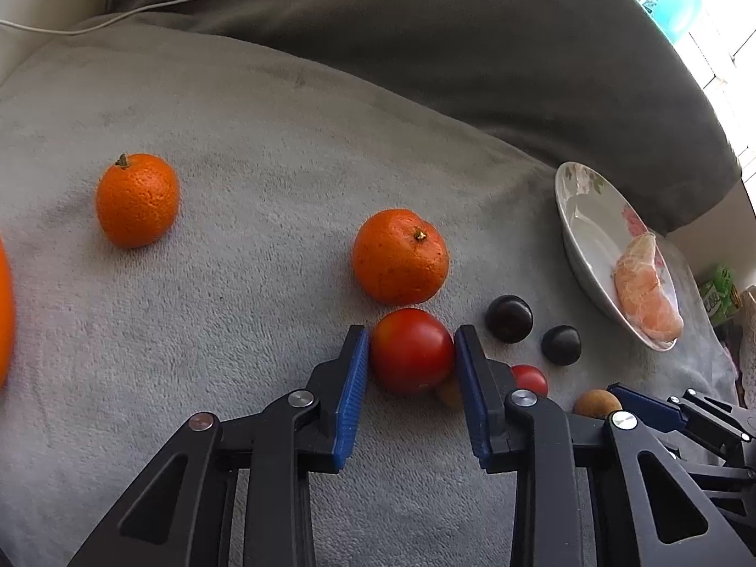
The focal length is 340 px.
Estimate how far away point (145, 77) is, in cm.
13.4
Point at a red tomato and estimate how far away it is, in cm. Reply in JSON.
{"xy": [411, 347], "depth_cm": 11.0}
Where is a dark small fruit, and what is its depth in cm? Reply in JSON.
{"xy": [508, 315], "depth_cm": 15.4}
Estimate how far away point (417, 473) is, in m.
0.107
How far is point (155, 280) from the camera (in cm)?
9.7
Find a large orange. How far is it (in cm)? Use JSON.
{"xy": [398, 253], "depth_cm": 12.5}
